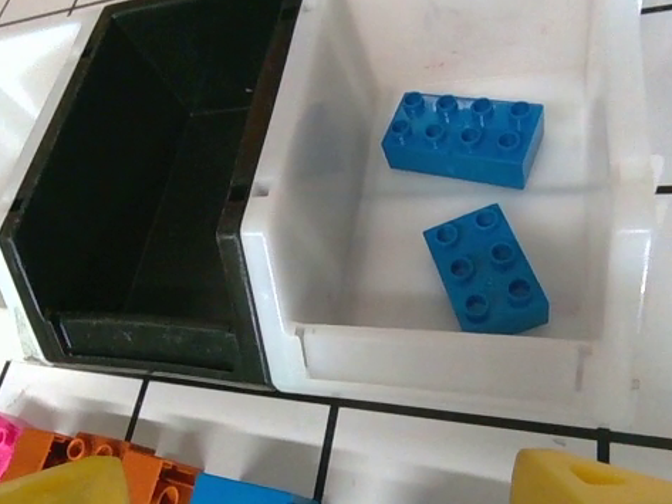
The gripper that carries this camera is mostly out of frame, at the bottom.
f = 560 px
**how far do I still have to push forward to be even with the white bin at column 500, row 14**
Approximately 198 mm.

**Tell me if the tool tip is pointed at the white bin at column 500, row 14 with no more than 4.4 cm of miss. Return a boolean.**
False

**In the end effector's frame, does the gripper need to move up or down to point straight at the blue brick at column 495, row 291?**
Down.

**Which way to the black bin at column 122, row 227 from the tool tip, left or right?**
Left.

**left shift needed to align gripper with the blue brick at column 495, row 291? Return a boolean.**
False

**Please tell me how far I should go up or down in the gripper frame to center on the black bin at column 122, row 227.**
Down by 36 mm.

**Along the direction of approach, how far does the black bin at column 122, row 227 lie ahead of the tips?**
Approximately 206 mm.

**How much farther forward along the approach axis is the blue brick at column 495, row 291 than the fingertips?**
Approximately 115 mm.

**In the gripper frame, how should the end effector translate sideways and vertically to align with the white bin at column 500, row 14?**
Right by 82 mm and up by 66 mm.

